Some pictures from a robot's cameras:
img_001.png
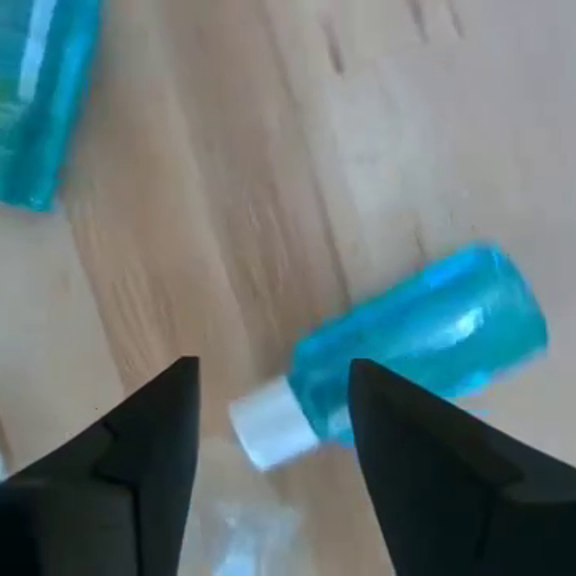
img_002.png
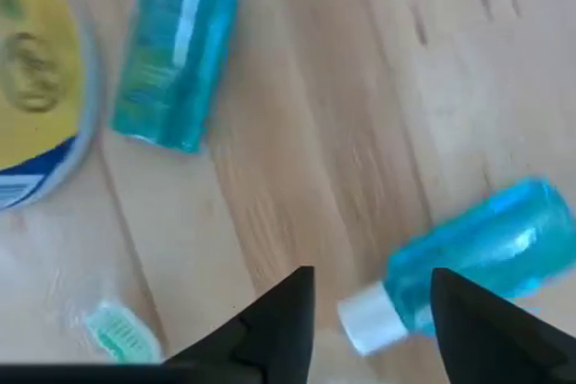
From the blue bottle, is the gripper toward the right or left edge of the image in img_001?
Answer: Left.
